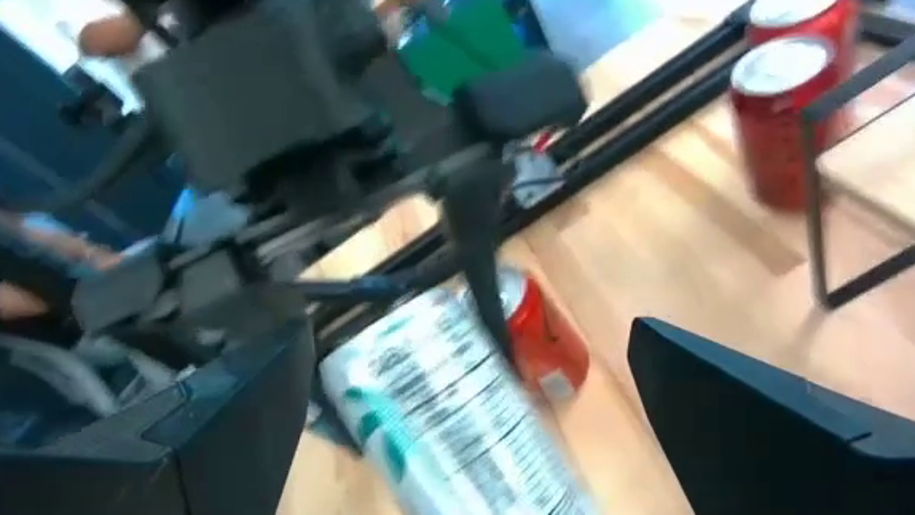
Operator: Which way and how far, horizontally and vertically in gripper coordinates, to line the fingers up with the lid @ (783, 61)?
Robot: right 221 mm, then up 57 mm
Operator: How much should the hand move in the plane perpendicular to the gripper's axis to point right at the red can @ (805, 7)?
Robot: right 249 mm, then up 93 mm
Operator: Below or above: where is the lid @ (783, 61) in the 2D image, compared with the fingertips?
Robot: above
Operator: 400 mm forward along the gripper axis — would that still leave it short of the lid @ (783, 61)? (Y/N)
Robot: N
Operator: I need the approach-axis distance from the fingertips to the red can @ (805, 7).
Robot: 305 mm
